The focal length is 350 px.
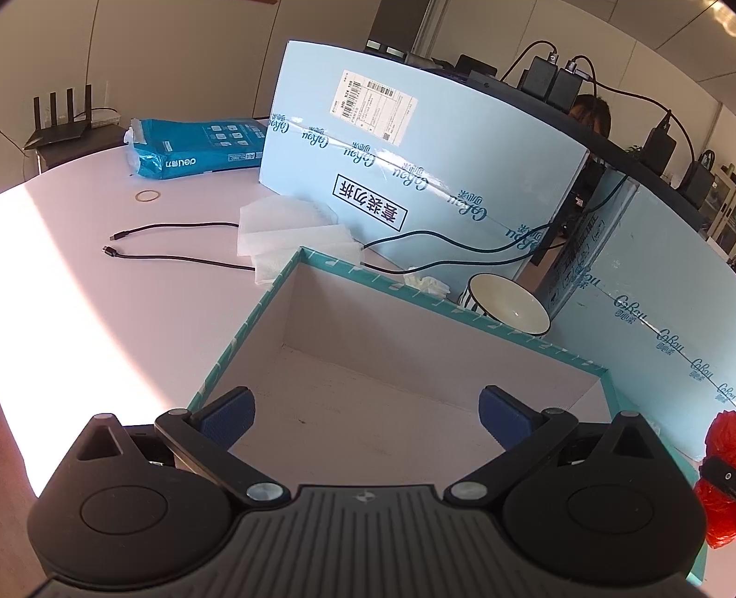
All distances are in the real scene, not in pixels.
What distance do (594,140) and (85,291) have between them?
0.65 metres

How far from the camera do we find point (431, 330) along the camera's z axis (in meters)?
0.28

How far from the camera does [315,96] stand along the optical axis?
0.46 metres

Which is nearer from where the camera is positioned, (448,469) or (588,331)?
(448,469)

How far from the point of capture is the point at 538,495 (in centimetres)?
5.3

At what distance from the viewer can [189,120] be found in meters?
1.59

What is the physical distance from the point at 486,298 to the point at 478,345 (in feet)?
0.46

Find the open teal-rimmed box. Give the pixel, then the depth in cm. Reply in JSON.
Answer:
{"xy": [413, 295], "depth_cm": 26.6}

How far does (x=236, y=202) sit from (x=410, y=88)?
1.038 feet

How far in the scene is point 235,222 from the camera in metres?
0.47

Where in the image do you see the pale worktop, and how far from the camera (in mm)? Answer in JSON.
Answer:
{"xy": [111, 323], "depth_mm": 280}

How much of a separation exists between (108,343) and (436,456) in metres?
0.32

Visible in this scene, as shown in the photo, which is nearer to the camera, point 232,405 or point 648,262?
point 232,405

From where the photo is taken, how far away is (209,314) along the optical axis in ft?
1.09

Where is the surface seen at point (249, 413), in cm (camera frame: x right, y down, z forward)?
(-4.6, 4.4, 12.3)

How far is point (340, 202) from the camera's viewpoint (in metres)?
0.52

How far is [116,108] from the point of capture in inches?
45.05

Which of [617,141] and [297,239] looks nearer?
[297,239]

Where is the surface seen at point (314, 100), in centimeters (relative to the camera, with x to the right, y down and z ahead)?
(-7.9, -29.9, 45.9)
